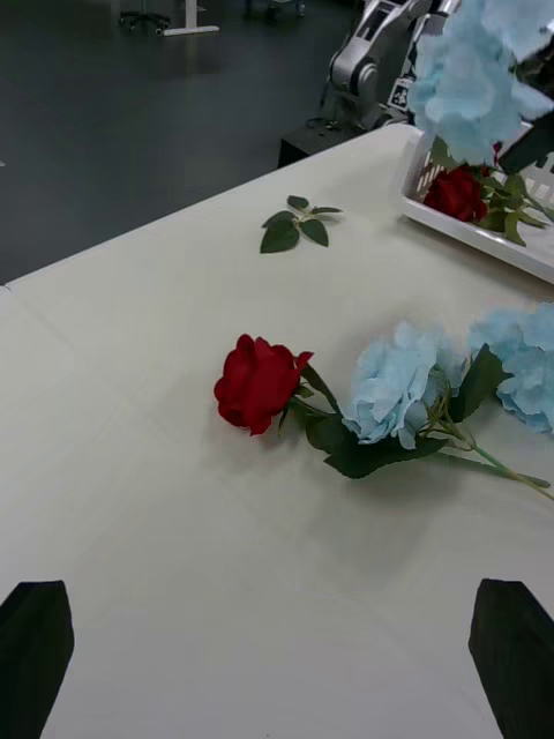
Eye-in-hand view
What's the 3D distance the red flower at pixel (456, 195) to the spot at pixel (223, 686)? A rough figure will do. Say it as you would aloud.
Sixty-four centimetres

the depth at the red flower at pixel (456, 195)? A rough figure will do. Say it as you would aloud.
Sixty-four centimetres

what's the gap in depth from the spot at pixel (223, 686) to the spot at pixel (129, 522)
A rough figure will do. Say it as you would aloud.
Six centimetres

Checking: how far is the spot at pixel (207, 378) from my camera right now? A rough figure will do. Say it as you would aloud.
Forty-four centimetres

